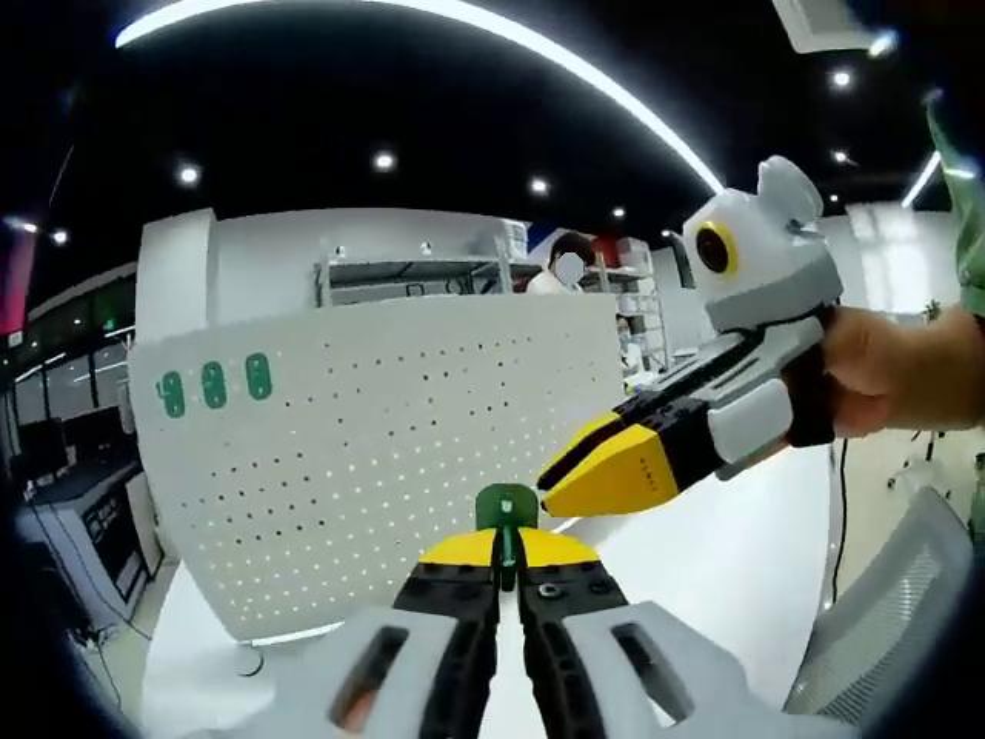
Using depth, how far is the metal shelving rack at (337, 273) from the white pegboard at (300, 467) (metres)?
2.215 m
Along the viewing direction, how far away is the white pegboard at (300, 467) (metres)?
0.274 m
